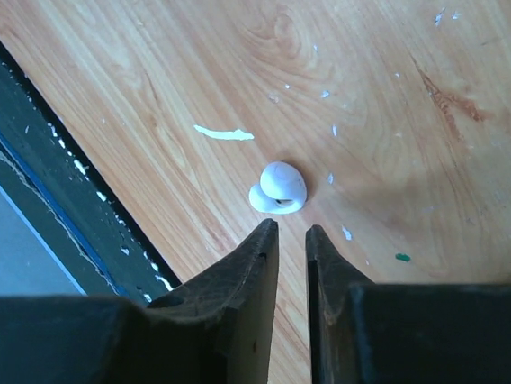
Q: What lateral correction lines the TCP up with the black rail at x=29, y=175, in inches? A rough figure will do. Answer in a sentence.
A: The side offset from the fingertips to the black rail at x=29, y=175 works out to 8 in to the left.
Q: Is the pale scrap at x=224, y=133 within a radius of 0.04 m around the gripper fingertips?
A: No.
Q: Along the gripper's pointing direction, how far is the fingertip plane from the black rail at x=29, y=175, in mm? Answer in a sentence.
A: The black rail at x=29, y=175 lies ahead of the gripper tips, along the gripper axis, by 104 mm.
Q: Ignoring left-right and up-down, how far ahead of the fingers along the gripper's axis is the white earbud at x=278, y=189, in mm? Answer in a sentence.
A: Looking down the gripper's axis, the fingertips are behind the white earbud at x=278, y=189 by 17 mm.
